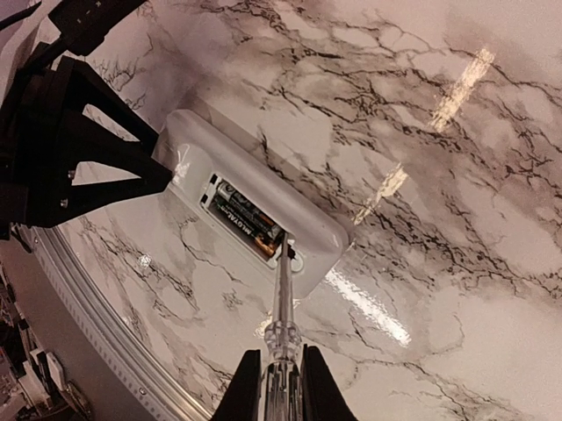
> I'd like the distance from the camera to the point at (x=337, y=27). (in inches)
The point at (x=337, y=27) sits about 5.2 inches away.
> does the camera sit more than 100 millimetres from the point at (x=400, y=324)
yes
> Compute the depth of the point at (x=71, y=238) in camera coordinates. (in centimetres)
It's roughly 30.2 centimetres from the lens.
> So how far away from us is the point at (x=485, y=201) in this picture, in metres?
Estimated at 0.119 metres.
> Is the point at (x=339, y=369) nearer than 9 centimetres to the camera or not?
no
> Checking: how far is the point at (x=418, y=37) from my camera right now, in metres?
It's 0.117 metres away.
